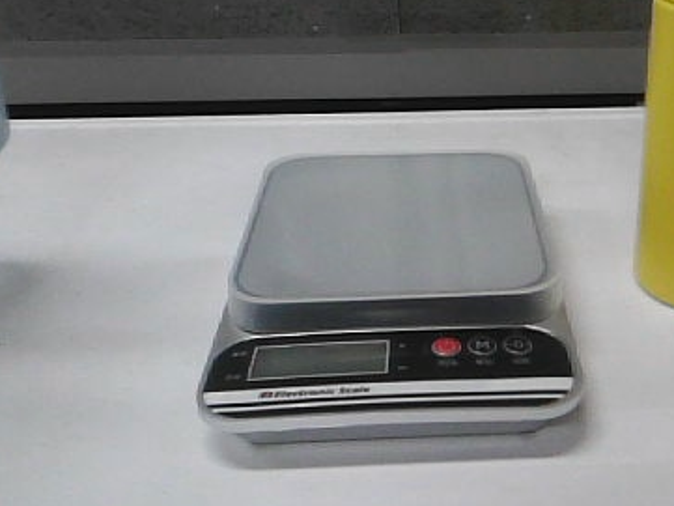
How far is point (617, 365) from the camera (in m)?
0.388
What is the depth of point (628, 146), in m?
0.600
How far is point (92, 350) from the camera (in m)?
0.406
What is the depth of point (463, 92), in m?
0.681
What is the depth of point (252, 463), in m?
0.338
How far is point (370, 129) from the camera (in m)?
0.636
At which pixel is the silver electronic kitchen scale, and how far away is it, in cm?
(394, 323), 37.8 cm
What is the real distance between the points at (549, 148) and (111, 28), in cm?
31.3
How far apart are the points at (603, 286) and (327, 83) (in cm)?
30.6
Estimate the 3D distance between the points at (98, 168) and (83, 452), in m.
0.276
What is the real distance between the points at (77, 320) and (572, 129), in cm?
34.0
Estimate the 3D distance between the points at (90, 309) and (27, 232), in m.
0.099
